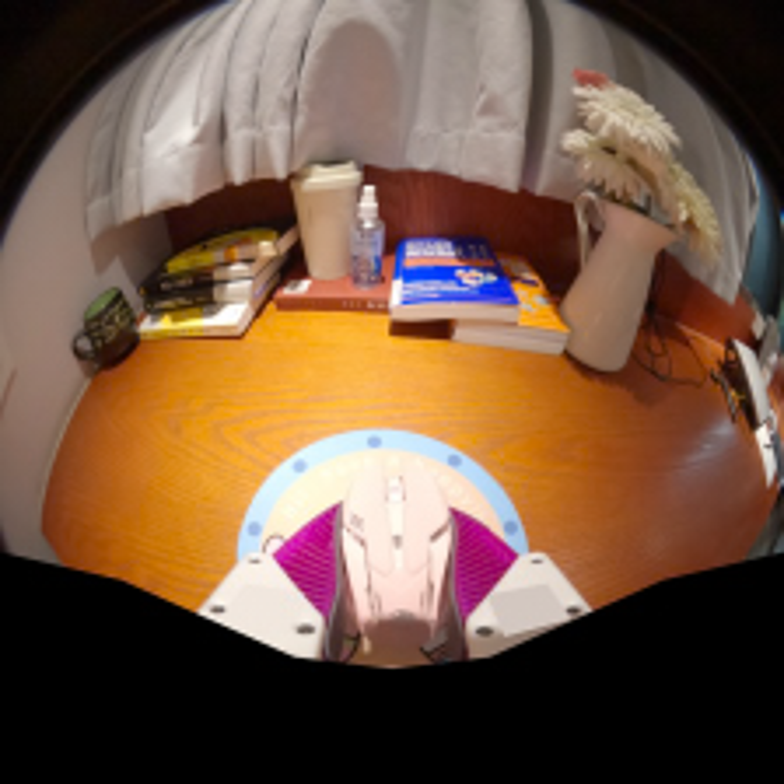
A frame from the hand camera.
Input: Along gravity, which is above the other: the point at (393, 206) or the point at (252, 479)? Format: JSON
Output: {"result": "point at (393, 206)"}
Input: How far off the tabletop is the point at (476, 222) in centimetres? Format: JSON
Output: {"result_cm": 8.9}
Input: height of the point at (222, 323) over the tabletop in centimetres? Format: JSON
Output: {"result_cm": 2.4}
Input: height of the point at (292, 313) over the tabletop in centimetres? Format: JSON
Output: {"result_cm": 0.0}
